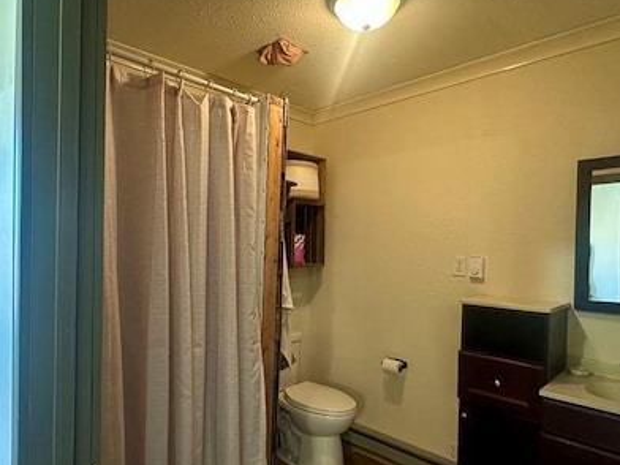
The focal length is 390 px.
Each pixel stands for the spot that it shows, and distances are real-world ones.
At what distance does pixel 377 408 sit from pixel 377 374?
227mm

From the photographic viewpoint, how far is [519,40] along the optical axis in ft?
6.96

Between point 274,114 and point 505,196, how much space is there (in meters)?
1.32

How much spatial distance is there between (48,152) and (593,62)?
7.56 feet

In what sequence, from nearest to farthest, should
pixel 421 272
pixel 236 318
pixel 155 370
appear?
pixel 155 370 < pixel 236 318 < pixel 421 272

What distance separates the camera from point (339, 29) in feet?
6.41

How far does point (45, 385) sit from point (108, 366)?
584mm

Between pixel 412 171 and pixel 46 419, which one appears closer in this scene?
pixel 46 419

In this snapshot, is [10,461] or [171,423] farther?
[171,423]

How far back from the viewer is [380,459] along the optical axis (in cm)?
253

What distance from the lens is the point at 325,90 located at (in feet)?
8.85

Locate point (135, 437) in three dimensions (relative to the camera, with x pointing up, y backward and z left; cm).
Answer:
(-74, -131, 64)

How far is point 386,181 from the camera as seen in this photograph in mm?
2667

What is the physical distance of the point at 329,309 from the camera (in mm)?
2918

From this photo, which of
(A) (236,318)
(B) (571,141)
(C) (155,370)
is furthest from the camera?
(B) (571,141)

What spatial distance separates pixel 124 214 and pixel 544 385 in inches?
73.2

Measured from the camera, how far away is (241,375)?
1551 mm

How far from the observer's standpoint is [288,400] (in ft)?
7.74

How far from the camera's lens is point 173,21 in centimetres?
182

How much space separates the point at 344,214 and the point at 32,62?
234 cm

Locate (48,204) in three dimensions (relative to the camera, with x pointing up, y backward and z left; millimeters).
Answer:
(48, -656, 470)

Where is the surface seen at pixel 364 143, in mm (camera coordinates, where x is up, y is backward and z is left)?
(594, -2791, -346)

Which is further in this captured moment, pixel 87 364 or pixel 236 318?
pixel 236 318
